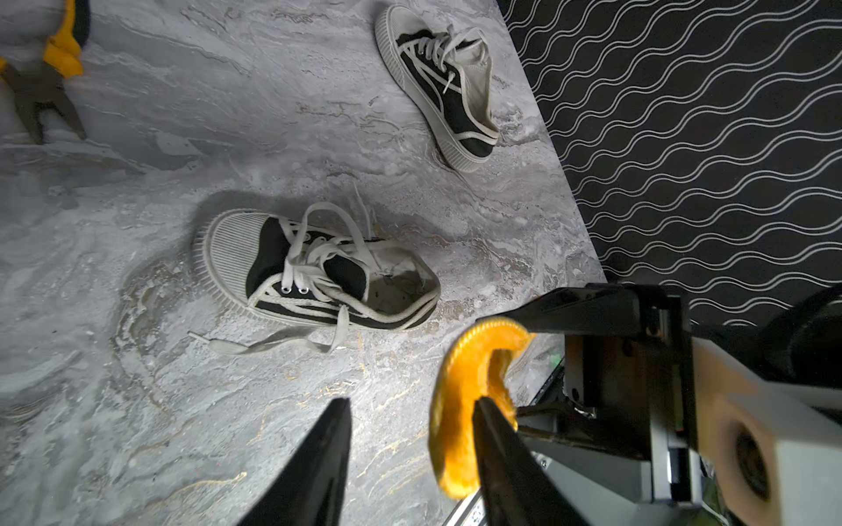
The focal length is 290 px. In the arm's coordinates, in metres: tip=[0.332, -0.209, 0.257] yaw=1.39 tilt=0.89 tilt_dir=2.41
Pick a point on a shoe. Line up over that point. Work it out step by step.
Shoe: pixel (440, 66)
Spot straight below the gripper: (282, 359)
Error right in the picture ≈ 0.132 m
Error up in the picture ≈ 0.319 m
Picture right, in the arm's axes = (cos(yaw), sin(yaw)) = (cos(1.39), sin(1.39)) = (0.180, 0.984)
Picture up, in the arm's axes = (-sin(yaw), cos(yaw)) = (-0.984, 0.180)
Move = error right · picture right + error up · picture up = 0.132 · (0.180, 0.984) + 0.319 · (-0.984, 0.180) = (-0.290, 0.187) m
Goal = tip + move = (0.332, -0.209) + (-0.290, 0.187) = (0.042, -0.022) m
Length of the move = √((-0.290)² + 0.187²) = 0.345 m
Lined up to begin with (within 0.02 m)? 0.345 ≥ 0.02, so no
